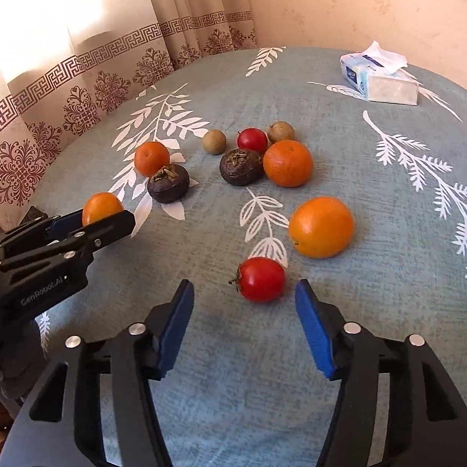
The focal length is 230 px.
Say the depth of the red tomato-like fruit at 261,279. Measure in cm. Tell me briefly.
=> I'd say 12.0 centimeters.
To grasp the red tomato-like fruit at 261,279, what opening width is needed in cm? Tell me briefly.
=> Close to 2.9 centimeters.
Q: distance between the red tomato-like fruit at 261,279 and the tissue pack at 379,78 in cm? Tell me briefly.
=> The distance is about 30.7 centimeters.
